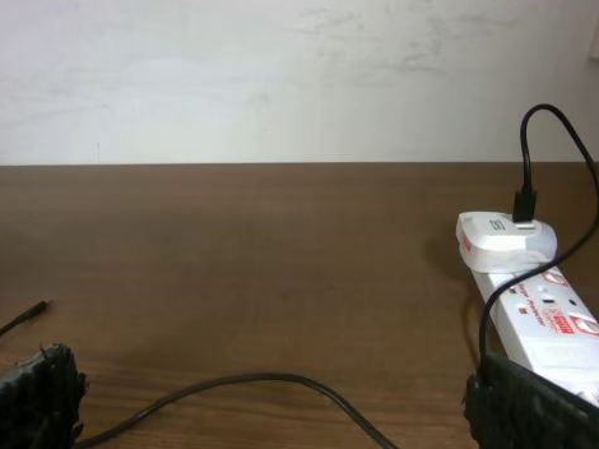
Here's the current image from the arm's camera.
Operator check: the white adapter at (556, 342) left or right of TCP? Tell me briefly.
The white adapter at (556, 342) lies to the gripper's right.
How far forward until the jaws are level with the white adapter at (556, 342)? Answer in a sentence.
Moving straight along its axis, the tool tip reaches the level of the white adapter at (556, 342) after 0.146 m.
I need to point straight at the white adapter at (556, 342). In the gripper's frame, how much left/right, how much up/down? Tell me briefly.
You'd move 0.186 m right and 0.120 m down.
